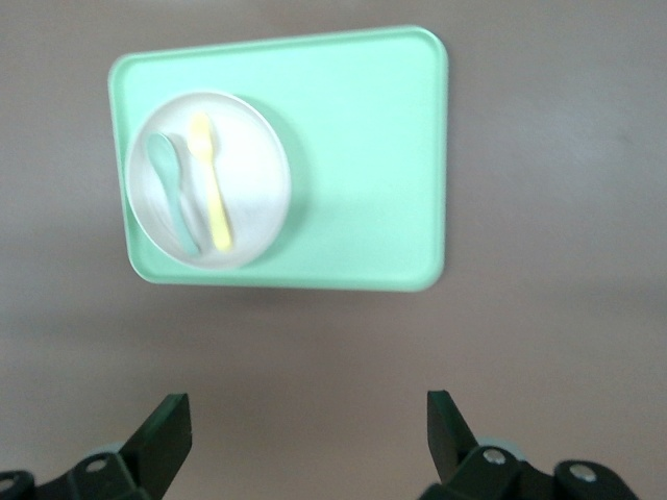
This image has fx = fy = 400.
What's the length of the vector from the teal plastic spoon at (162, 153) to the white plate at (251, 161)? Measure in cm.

9.8 centimeters

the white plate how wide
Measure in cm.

18.5 centimeters

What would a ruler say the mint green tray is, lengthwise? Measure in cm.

37.6 centimeters

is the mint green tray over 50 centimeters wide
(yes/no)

no

